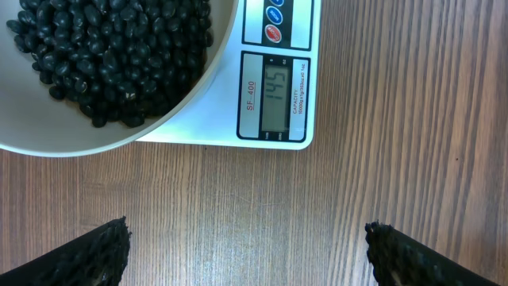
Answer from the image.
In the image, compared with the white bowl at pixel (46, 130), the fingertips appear lower.
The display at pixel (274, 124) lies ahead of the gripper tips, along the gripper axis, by 118 millimetres.
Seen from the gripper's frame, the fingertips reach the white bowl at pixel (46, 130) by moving 117 millimetres left, 15 millimetres up and 62 millimetres forward.
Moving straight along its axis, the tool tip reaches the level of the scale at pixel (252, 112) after 119 millimetres.
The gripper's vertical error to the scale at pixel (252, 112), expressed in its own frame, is 6 millimetres up.
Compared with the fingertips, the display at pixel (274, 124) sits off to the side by 16 millimetres right.
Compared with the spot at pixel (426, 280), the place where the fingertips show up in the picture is higher.
